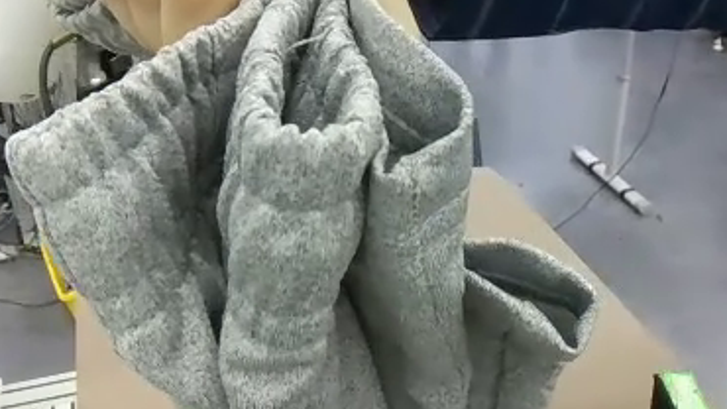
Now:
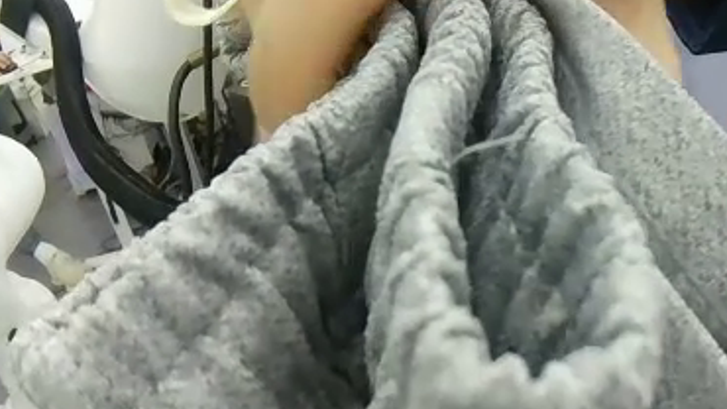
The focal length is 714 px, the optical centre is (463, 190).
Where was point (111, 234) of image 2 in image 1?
out of view
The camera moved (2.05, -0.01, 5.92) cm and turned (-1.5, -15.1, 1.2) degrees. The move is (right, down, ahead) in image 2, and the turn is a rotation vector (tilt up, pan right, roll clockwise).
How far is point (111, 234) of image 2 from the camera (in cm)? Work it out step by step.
Same point in image 1: out of view, so can't triangulate
Estimated depth ≈ 252.5 cm
